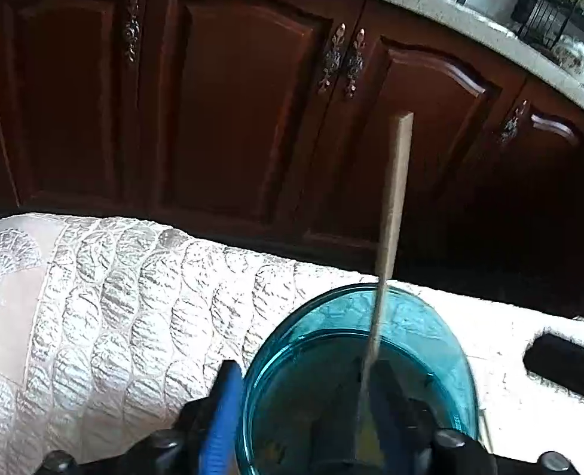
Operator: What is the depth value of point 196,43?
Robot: approx. 0.631 metres
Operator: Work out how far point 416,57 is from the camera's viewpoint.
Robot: approx. 0.649 metres
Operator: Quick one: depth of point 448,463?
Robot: approx. 0.064 metres
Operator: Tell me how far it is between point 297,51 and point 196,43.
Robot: approx. 0.196 metres
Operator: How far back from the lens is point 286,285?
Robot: approx. 0.280 metres
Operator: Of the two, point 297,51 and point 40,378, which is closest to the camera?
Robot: point 40,378
